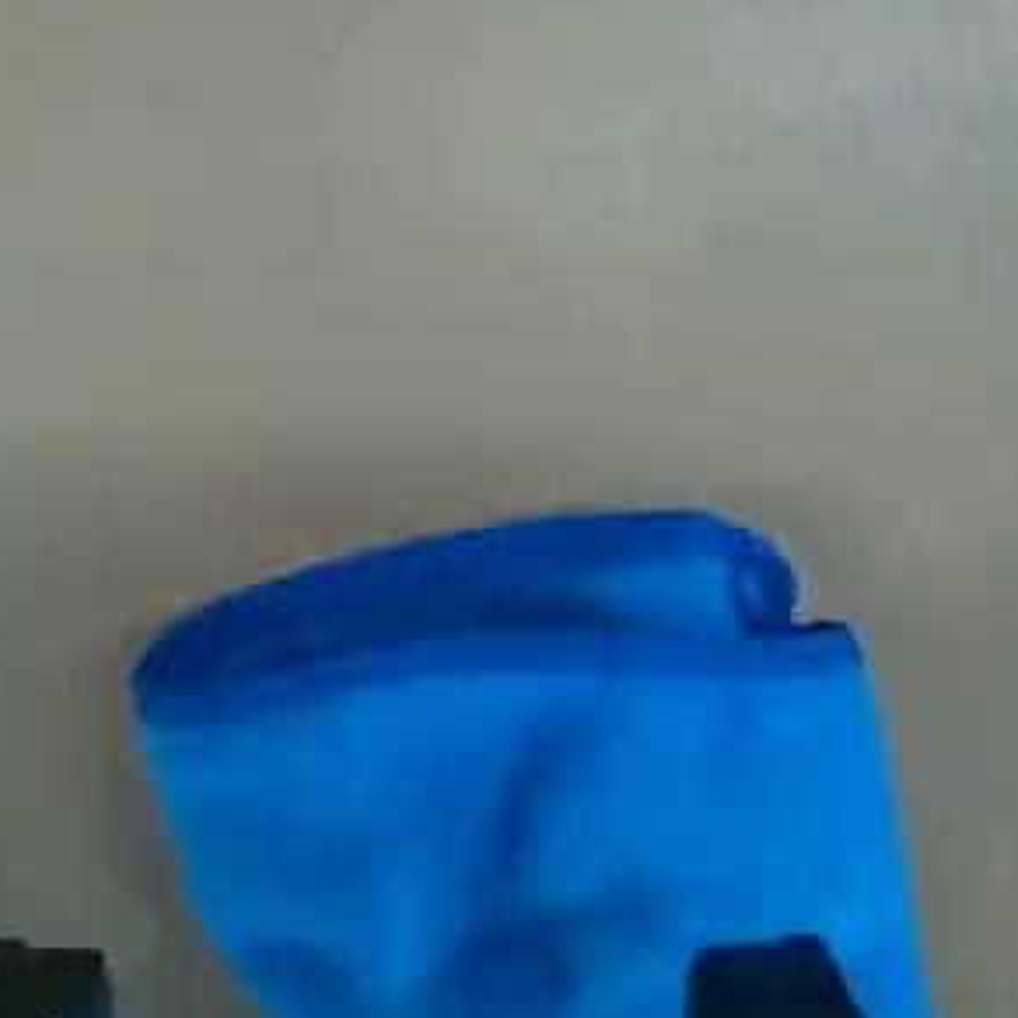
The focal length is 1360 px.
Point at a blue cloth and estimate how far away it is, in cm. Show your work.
Pixel: (488, 771)
Endpoints: (260, 999), (906, 901)
Size in pixels = sqrt((906 - 260)**2 + (999 - 901)**2) = 653 px
Actual size ~ 9.1 cm
Depth = focal length * actual size / size in pixels = 1360 * 9.1 / 653 = 19.0 cm
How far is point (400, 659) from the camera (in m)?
0.17
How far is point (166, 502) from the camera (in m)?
0.20
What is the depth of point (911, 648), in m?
0.21
